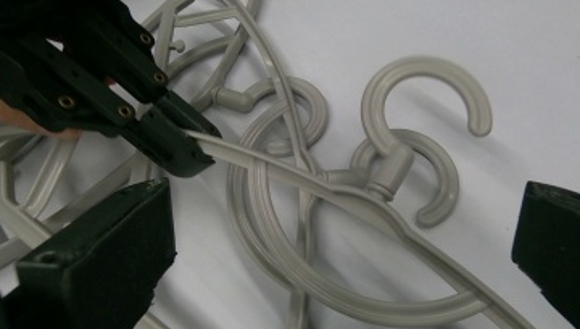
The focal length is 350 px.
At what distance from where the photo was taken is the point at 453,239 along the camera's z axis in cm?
19.0

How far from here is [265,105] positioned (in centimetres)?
25.4

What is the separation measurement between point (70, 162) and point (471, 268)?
0.844ft

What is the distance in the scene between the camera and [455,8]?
297 millimetres

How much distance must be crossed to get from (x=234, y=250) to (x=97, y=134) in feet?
0.45

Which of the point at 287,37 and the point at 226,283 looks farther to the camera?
the point at 287,37

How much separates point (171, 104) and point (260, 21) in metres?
0.16

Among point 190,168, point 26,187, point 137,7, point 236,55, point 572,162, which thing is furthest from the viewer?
point 137,7

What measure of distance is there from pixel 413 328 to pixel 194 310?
0.11m

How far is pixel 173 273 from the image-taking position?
0.20m

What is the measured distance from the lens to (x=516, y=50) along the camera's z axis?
0.26m

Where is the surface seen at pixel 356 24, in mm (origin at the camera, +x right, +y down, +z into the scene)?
(57, -119, 295)

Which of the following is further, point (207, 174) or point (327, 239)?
point (207, 174)

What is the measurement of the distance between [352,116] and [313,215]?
0.08m

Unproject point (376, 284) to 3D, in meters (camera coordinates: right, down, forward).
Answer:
(0.045, 0.063, 0.182)

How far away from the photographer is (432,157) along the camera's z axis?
0.709 ft

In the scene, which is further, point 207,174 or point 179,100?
point 207,174

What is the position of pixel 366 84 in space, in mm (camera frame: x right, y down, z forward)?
(57, -59, 257)

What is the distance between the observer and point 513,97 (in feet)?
0.78

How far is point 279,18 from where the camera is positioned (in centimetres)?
30.7

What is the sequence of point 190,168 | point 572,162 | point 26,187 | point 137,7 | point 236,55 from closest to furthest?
1. point 190,168
2. point 572,162
3. point 26,187
4. point 236,55
5. point 137,7

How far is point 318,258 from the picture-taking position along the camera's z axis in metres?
0.19

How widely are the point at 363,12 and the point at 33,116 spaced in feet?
0.84
